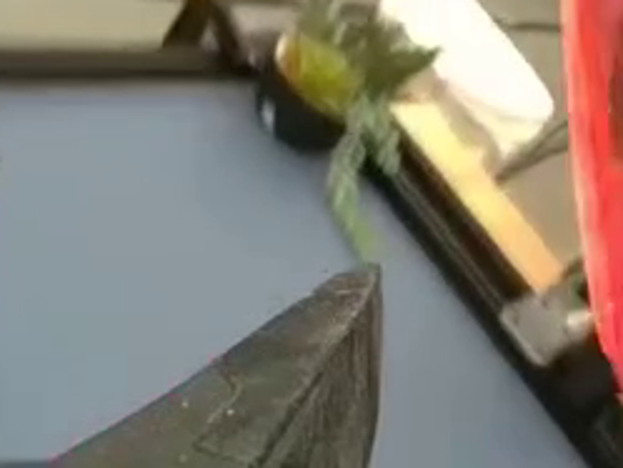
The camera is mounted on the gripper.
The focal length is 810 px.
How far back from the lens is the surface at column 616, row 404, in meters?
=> 0.628 m.
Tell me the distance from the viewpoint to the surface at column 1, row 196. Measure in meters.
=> 0.486 m.
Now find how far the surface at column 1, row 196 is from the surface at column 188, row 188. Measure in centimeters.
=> 12.4 cm.
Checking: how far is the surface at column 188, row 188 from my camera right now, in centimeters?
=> 57.1 cm.
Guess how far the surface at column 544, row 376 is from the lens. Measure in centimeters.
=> 61.9 cm.
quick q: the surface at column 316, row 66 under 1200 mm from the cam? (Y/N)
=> Y.
